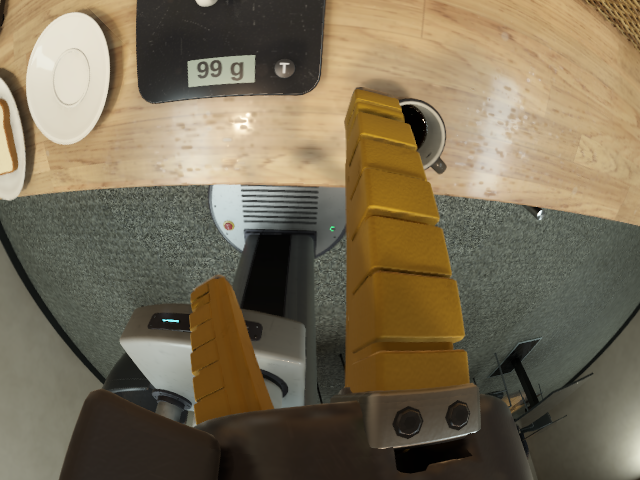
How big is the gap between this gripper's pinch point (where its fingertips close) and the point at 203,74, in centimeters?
18.6

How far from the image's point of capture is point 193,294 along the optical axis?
0.136 metres

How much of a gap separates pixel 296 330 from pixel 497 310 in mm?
2099

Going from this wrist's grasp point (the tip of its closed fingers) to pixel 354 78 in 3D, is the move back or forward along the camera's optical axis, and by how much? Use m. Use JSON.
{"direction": "forward", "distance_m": 0.077}

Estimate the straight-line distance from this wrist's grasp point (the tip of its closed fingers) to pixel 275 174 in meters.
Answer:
0.154

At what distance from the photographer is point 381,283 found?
0.044 meters

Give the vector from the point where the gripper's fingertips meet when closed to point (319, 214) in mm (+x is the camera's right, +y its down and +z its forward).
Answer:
(-7, -102, 913)

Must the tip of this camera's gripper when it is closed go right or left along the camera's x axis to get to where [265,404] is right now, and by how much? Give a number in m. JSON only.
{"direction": "left", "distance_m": 0.024}

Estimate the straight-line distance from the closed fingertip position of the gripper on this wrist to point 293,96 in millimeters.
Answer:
161

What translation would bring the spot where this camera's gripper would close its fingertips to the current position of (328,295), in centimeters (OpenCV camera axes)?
(4.6, 32.9, 151.3)

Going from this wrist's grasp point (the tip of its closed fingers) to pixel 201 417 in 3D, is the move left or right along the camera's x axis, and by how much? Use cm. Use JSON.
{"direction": "left", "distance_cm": 4.5}

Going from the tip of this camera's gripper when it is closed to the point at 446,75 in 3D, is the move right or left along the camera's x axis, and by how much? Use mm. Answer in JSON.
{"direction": "right", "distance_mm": 114}

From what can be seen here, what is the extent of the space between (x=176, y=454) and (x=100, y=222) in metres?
1.824

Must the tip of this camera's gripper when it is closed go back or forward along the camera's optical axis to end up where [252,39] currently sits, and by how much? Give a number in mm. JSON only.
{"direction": "forward", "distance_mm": 39}

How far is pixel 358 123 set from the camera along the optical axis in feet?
0.238

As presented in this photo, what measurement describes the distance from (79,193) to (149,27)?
1625 mm

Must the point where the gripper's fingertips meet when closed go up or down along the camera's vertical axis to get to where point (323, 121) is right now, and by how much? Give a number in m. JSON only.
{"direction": "up", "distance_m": 0.114}

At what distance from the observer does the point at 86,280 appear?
1.571m

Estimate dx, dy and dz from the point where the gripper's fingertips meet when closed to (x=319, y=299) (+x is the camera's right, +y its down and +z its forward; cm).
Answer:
(-0.8, 35.8, 153.1)

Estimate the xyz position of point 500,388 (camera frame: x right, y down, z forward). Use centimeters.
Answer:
(254.6, 209.4, 295.5)
